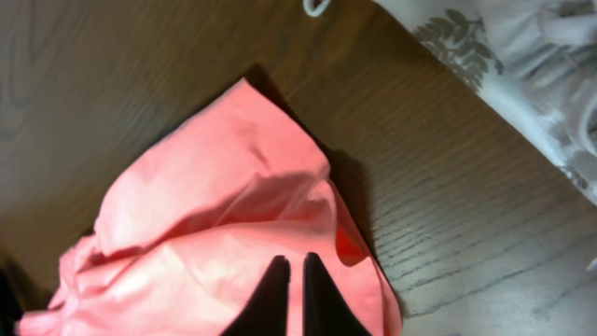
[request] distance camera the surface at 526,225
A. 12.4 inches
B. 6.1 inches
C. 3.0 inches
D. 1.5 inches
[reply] B.
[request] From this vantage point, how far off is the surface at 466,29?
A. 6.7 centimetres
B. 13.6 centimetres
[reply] B.
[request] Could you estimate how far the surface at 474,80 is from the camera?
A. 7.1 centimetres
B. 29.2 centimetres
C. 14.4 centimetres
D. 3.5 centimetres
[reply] C.
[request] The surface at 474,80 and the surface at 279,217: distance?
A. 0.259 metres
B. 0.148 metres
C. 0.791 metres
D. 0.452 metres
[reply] B.
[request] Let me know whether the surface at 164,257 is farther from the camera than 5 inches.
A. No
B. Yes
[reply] B.
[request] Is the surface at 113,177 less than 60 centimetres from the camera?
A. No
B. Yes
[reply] B.
